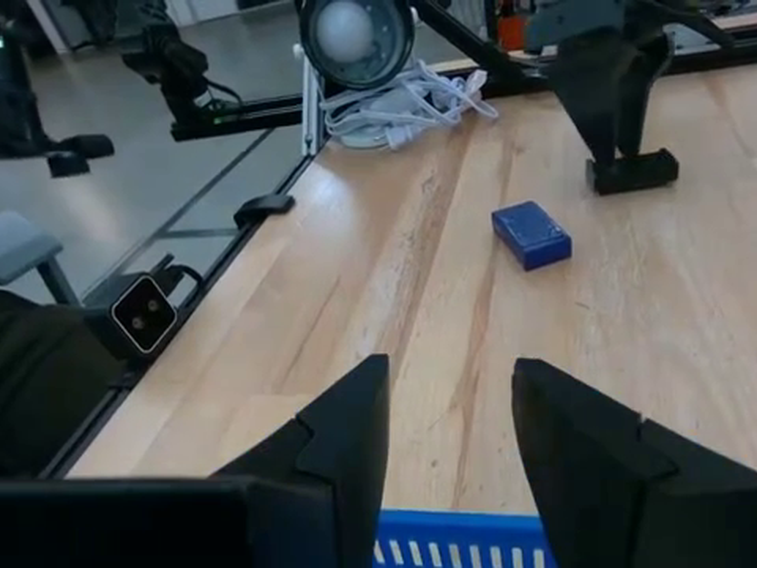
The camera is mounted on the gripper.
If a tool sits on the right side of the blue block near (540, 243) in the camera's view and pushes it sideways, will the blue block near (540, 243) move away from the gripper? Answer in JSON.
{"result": "no"}

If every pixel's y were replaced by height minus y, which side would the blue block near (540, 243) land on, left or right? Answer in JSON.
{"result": "right"}

